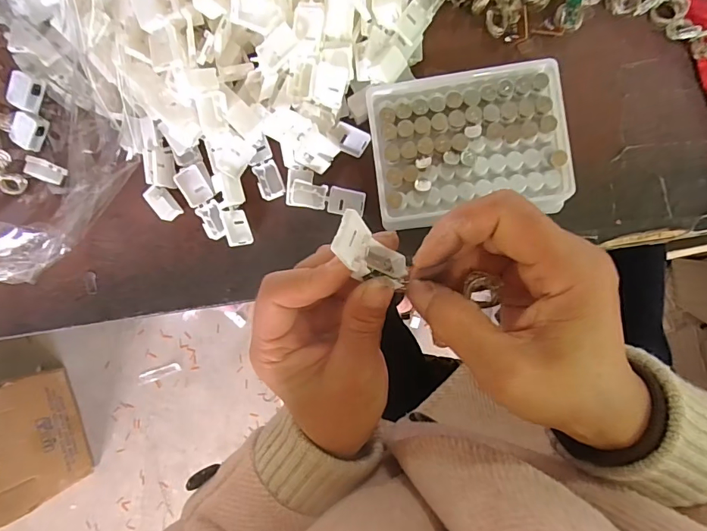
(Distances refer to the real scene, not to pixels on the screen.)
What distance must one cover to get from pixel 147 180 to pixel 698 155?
40.7cm

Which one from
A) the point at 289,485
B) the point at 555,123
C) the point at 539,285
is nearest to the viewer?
the point at 539,285

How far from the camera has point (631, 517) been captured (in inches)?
7.66

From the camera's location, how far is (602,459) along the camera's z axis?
210 millimetres

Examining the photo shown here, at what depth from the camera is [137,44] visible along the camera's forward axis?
1.025 ft

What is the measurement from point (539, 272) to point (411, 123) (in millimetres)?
167

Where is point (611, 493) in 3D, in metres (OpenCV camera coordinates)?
(0.124, 0.110, 0.208)

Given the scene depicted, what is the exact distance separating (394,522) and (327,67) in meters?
0.276

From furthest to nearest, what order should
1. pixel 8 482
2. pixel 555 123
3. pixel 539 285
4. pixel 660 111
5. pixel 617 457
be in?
pixel 8 482 → pixel 660 111 → pixel 555 123 → pixel 617 457 → pixel 539 285

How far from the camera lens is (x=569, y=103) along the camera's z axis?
33.7 centimetres

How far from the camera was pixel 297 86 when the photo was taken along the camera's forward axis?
0.316m

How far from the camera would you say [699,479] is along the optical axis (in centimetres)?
20.1

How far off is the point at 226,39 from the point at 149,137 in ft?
0.300

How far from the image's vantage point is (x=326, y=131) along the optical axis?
32.5cm

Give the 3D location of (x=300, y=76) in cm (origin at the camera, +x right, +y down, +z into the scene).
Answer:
(-3.7, -13.1, 31.5)

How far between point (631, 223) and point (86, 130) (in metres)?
0.419

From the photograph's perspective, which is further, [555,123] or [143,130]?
[143,130]

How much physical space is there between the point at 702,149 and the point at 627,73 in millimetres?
78

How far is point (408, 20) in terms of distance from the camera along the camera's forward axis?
0.320 m

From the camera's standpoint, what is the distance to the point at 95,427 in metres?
1.062

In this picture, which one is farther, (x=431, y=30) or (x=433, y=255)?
(x=431, y=30)

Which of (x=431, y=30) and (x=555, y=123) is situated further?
(x=431, y=30)

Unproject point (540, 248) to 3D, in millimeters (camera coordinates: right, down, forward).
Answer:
(73, -6, 173)
